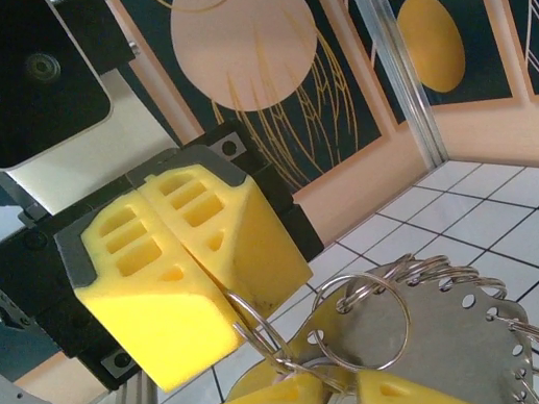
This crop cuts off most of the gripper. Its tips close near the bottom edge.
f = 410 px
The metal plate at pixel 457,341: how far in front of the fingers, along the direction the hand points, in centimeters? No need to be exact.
3 cm

